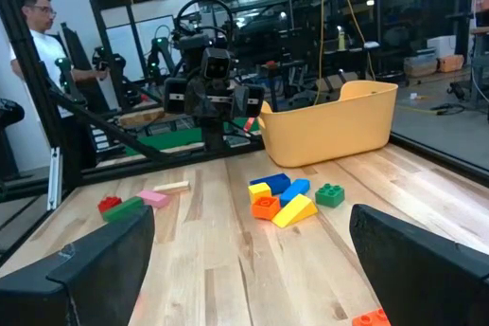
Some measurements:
Checking alignment with the orange block located at column 266, row 207: does the arm go left or right?

Right

how far forward along the gripper's axis is the orange block located at column 266, row 207 relative to the finger tips
Measure in mm.

313 millimeters

